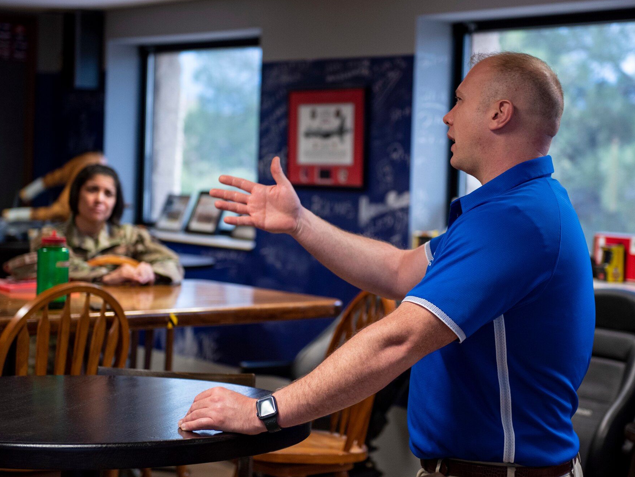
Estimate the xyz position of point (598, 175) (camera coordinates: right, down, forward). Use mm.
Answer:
(1475, -330, 4252)

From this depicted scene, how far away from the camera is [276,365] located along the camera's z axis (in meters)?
3.99

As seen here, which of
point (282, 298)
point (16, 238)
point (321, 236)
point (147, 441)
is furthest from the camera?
point (16, 238)

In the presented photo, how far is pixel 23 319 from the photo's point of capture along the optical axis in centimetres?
220

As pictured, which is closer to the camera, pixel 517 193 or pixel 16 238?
pixel 517 193

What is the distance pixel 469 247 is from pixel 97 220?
2425 mm

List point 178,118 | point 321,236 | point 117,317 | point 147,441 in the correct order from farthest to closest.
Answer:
point 178,118 > point 117,317 > point 321,236 > point 147,441

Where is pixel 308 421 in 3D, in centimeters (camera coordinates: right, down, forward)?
(-2, 34, 149)

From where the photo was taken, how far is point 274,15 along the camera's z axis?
5.25 meters

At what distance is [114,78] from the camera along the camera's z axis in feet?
21.0

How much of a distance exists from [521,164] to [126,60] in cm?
545

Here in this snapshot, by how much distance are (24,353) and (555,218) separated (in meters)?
1.53

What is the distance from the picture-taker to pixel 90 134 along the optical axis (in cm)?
647

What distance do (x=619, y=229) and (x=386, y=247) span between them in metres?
2.61

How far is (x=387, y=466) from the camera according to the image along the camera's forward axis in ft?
13.9

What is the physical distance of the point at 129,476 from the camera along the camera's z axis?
3046mm

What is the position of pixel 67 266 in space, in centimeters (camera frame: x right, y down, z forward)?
(-84, 9, 268)

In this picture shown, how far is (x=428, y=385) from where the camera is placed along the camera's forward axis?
5.12 ft

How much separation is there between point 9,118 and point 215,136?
1835 millimetres

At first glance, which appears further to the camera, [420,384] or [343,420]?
[343,420]

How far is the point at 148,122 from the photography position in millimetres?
6568

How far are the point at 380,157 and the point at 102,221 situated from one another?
5.94 ft

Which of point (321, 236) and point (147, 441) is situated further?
point (321, 236)
